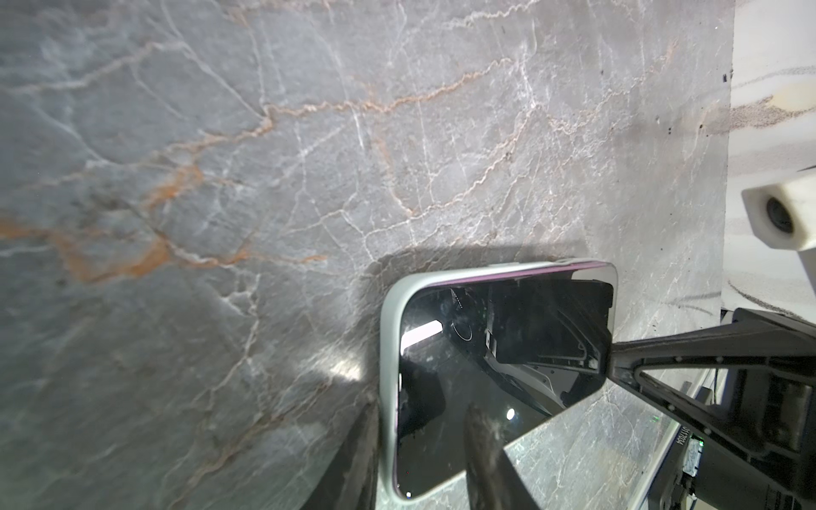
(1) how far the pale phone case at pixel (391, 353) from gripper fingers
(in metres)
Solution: approx 0.023 m
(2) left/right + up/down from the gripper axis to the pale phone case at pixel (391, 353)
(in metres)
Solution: left: 0.007 m, up: 0.021 m
